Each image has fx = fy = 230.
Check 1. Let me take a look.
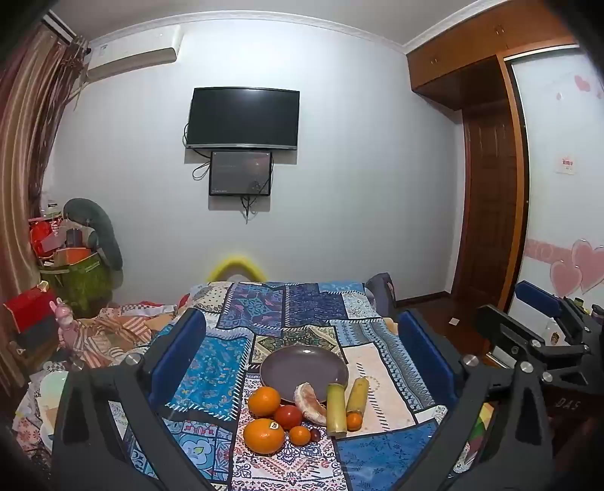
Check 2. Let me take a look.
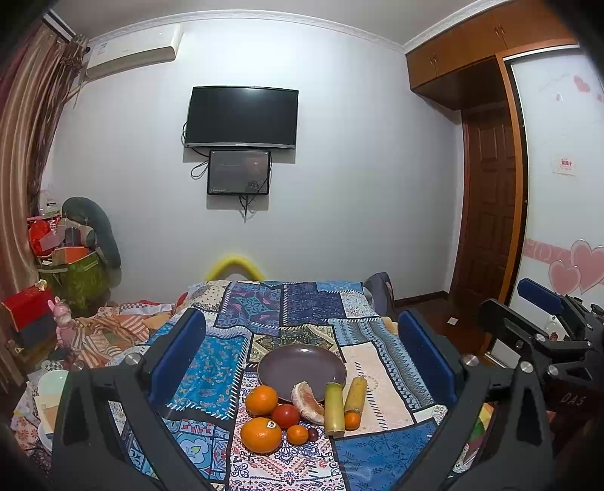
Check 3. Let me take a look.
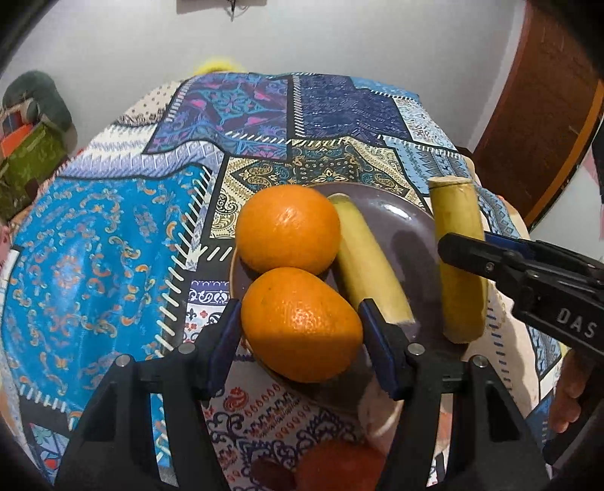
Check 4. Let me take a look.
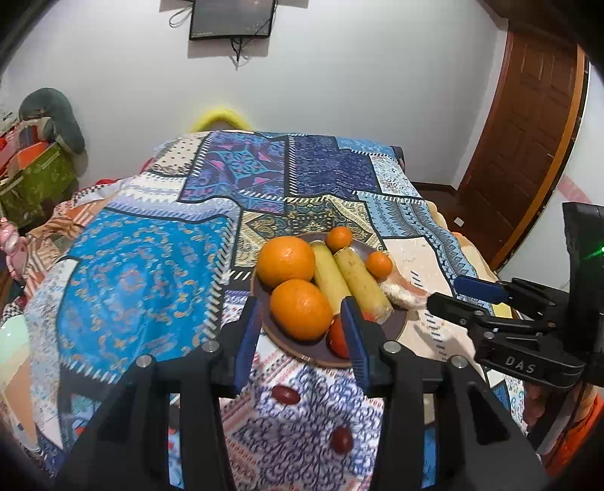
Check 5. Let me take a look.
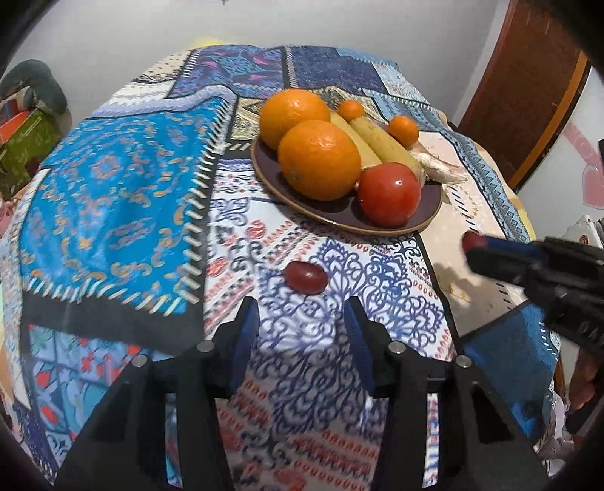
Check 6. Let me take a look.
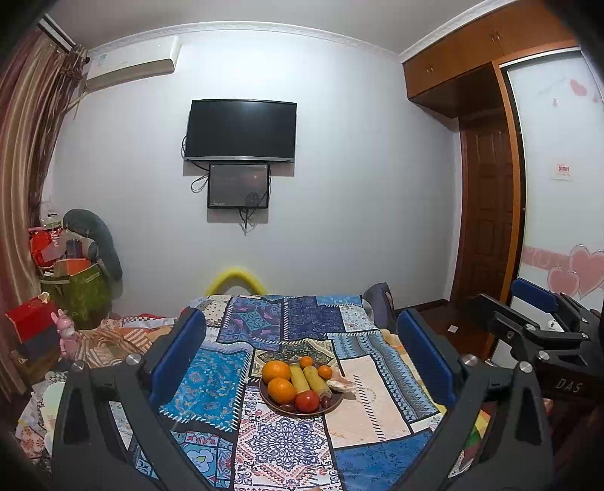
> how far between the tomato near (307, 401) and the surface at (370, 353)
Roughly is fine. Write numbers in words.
Twenty-nine centimetres.
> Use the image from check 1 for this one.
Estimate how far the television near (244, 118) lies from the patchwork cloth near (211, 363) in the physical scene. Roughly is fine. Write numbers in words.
One hundred thirty-eight centimetres.
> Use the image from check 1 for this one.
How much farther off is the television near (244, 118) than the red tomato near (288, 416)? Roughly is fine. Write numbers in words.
Ninety-nine centimetres.
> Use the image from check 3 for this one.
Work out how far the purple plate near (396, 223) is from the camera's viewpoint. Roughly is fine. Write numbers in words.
Twenty centimetres.
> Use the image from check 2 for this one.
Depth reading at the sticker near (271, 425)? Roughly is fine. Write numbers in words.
Twenty-eight centimetres.
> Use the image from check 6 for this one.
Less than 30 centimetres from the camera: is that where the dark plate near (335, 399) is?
No.
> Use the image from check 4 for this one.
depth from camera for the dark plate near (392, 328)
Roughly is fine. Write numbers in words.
Twenty-four centimetres.
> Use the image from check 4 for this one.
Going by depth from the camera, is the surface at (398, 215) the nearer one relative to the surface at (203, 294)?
No.
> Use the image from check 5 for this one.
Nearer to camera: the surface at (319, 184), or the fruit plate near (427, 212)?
The surface at (319, 184).
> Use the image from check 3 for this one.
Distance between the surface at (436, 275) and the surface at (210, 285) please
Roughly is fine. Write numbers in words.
Eighteen centimetres.
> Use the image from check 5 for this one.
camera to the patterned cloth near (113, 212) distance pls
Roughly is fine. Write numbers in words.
Fourteen centimetres.
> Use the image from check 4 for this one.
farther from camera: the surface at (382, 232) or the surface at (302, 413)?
The surface at (382, 232).
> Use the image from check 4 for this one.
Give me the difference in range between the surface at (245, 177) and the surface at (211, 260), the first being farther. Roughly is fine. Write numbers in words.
Sixteen centimetres.
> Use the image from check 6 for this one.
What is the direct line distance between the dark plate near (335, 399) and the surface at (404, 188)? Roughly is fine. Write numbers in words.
One hundred seventy-seven centimetres.
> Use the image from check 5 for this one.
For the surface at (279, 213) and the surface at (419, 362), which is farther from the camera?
The surface at (279, 213).
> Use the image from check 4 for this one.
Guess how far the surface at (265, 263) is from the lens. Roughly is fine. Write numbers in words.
Twenty-four centimetres.
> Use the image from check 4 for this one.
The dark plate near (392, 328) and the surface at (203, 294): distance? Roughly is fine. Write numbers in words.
Twenty-two centimetres.
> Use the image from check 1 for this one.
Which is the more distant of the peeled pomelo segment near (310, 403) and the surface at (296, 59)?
The surface at (296, 59).
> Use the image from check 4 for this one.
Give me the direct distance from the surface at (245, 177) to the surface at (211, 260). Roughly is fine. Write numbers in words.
Twenty-two centimetres.
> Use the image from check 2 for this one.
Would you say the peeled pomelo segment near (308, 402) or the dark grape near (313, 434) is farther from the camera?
The peeled pomelo segment.
